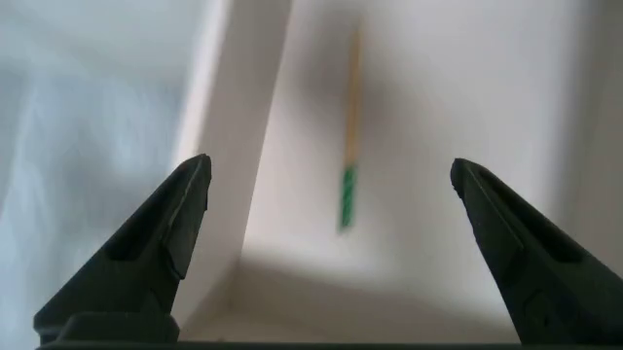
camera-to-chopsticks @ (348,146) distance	36.6 centimetres
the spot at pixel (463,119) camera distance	33.8 centimetres
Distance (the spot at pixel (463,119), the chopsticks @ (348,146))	12.5 centimetres
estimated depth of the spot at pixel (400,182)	35.2 centimetres
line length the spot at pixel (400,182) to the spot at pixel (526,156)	12.6 centimetres
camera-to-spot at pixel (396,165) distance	35.4 centimetres
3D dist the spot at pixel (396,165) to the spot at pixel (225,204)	18.7 centimetres
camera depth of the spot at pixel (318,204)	37.3 centimetres
